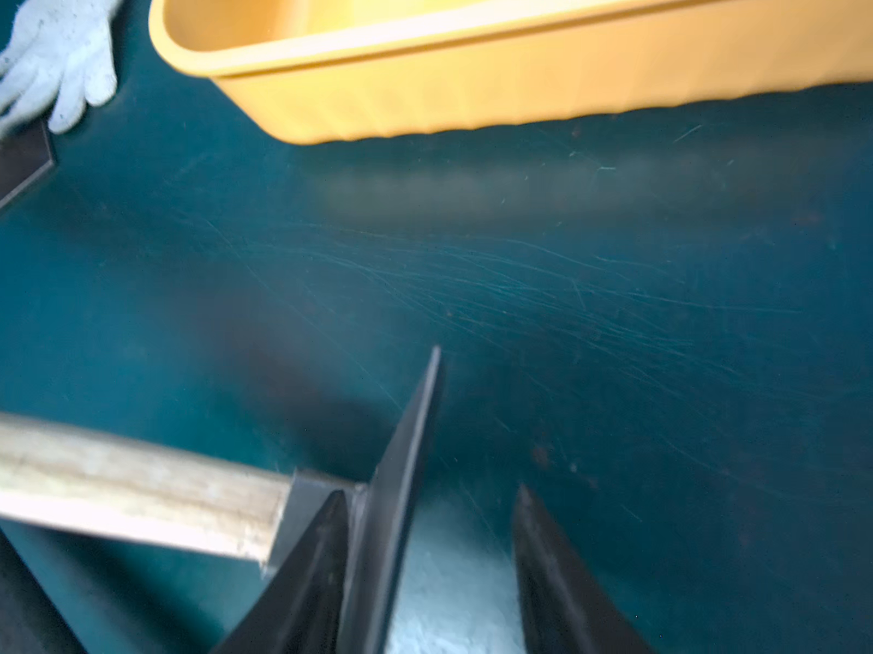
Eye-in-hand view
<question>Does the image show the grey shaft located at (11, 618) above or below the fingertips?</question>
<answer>Below</answer>
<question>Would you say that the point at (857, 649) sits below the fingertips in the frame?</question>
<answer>Yes</answer>
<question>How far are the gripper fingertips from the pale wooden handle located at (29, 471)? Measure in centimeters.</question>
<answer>11.4 cm</answer>
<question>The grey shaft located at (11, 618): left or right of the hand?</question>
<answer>Left</answer>
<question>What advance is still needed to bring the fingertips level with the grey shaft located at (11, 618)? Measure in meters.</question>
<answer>0.019 m</answer>
